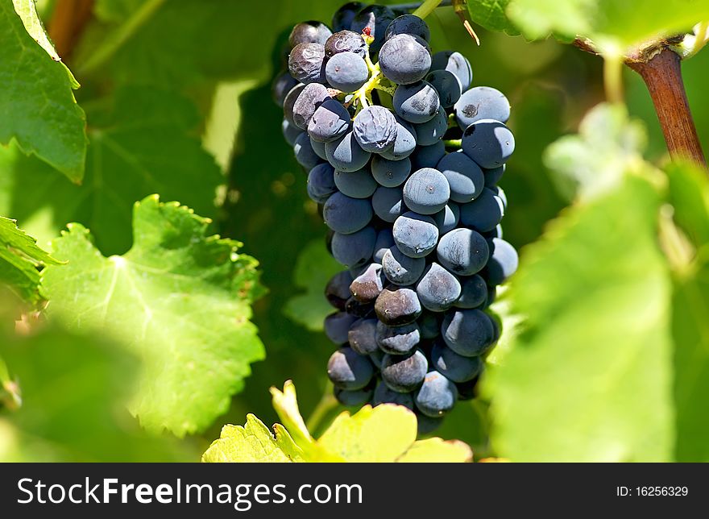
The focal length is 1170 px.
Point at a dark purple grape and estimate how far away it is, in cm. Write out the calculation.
Position in the image: (404, 59)
Opposite edges: (379, 64), (430, 54)
Size in the image = sqrt((430 - 379)**2 + (64 - 54)**2) = 52 px
Real size ~ 1.3 cm
Distance = focal length * real size / size in the image = 1170 * 1.3 / 52 = 29.2 cm
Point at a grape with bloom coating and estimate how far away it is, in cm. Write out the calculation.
Position in the image: (488, 143)
Opposite edges: (462, 134), (512, 151)
Size in the image = sqrt((512 - 462)**2 + (151 - 134)**2) = 53 px
Real size ~ 1.4 cm
Distance = focal length * real size / size in the image = 1170 * 1.4 / 53 = 30.9 cm
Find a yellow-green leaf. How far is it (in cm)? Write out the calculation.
Position in the image: (253, 444)
Opposite edges: (209, 446), (296, 445)
Size in the image = sqrt((296 - 209)**2 + (446 - 445)**2) = 87 px
Real size ~ 2.4 cm
Distance = focal length * real size / size in the image = 1170 * 2.4 / 87 = 32.3 cm
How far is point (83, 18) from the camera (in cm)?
43.1
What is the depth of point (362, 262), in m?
0.334
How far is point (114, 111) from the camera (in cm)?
41.1
